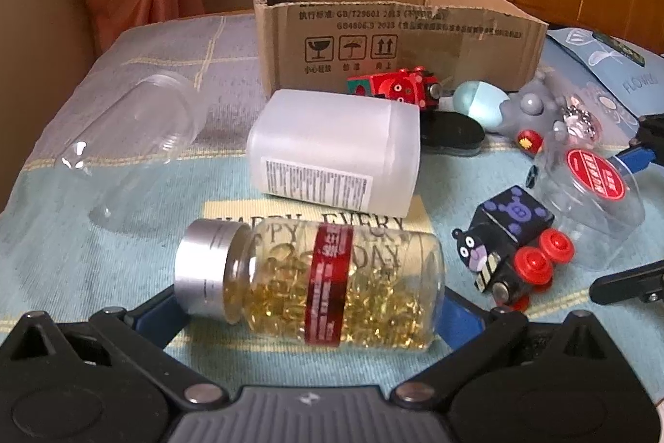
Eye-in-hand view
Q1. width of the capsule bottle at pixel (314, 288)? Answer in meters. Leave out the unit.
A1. 0.042

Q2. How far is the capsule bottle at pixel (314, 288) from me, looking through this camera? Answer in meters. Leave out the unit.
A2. 0.112

